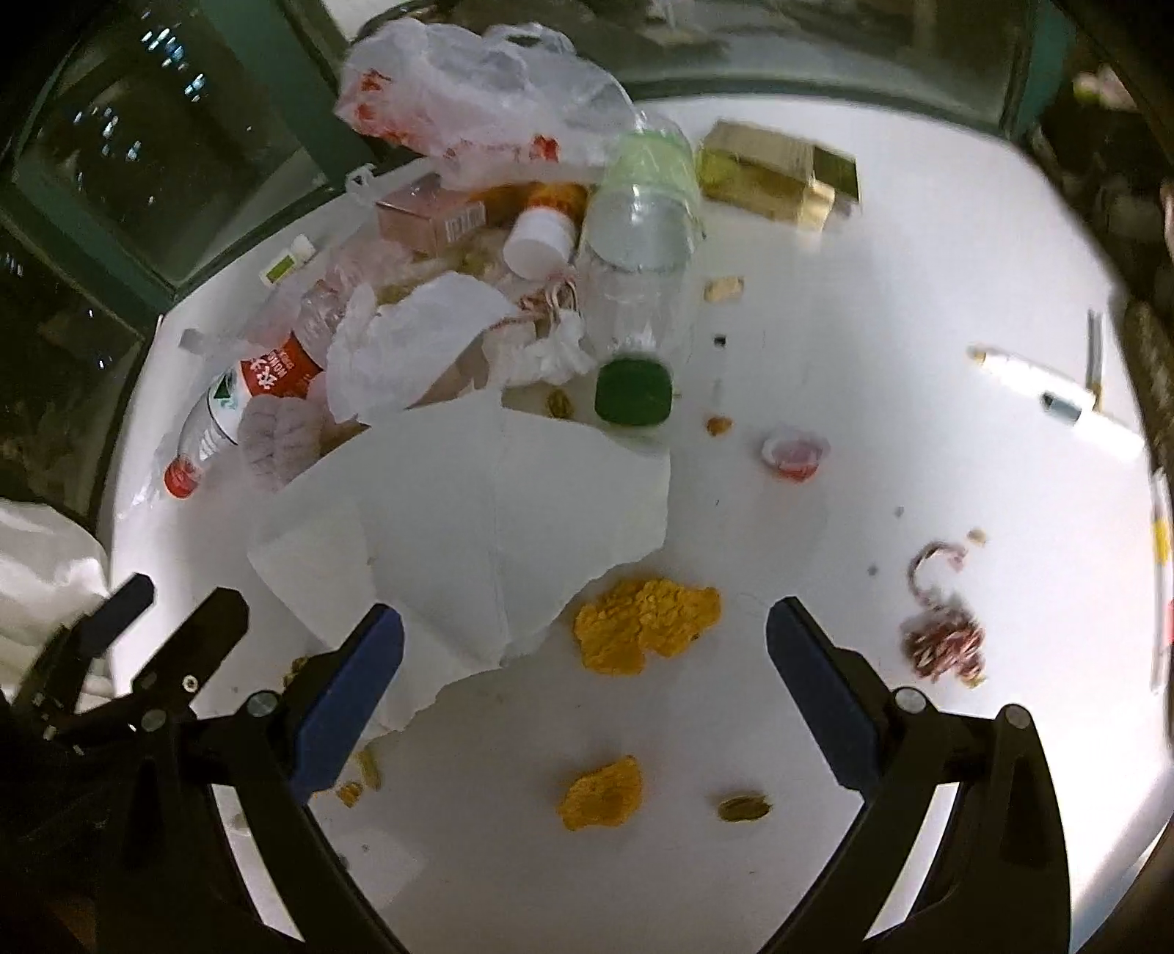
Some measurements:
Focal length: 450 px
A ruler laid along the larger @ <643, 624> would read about 6.3cm.
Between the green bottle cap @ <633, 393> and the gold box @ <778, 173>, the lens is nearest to the green bottle cap.
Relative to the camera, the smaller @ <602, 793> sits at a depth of 16.3cm.
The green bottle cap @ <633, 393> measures 3.2cm across.
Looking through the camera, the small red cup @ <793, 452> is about 19.2cm away.
